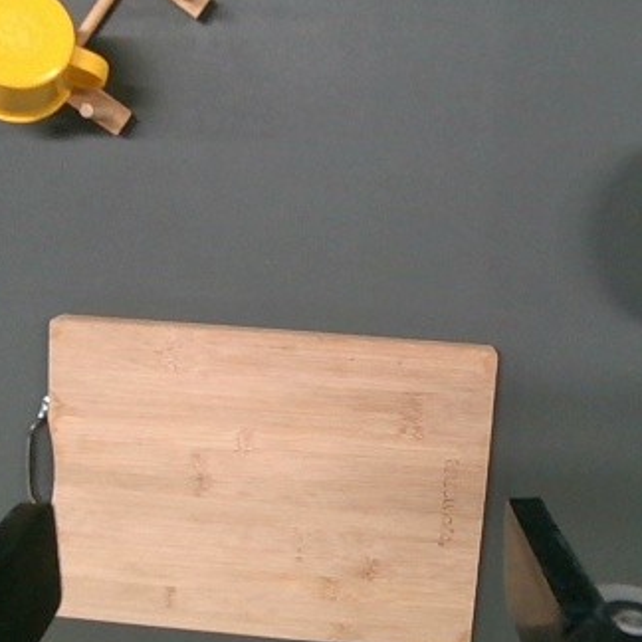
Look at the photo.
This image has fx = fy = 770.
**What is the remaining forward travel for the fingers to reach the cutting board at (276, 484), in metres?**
about 0.397 metres

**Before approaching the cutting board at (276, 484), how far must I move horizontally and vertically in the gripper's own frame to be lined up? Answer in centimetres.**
left 3.3 centimetres, then down 14.0 centimetres

